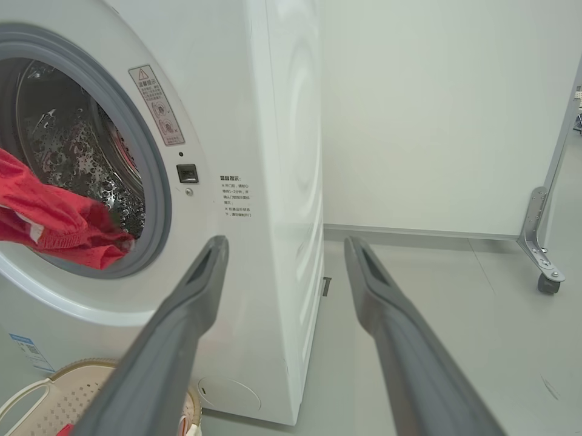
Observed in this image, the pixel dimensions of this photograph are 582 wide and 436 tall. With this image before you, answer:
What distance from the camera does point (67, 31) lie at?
0.910ft

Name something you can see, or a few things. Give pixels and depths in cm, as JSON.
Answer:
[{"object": "blue sticker", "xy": [24, 347], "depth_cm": 52.7}, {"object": "caster", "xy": [545, 283], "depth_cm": 73.8}]

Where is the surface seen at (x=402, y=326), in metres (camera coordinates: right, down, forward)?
(0.029, 0.028, 0.077)

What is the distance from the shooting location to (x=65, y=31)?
10.94 inches

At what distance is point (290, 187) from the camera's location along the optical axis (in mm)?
385

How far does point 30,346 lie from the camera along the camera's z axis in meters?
0.519

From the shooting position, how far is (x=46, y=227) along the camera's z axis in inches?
10.70

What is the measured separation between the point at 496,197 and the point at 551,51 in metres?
0.350

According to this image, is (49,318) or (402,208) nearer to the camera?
(49,318)

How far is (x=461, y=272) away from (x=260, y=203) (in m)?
0.770

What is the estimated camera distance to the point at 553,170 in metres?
0.797

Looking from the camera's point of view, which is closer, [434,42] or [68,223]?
[68,223]

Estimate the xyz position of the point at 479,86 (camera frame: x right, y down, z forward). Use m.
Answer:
(0.450, -0.315, 0.752)

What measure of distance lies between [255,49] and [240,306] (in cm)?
27.5

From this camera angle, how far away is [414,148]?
84.0 cm

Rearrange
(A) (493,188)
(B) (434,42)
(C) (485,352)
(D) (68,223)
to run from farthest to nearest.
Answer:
1. (A) (493,188)
2. (B) (434,42)
3. (C) (485,352)
4. (D) (68,223)

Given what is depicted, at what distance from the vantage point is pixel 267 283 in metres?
0.339

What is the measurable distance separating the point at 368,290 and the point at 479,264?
95.2cm
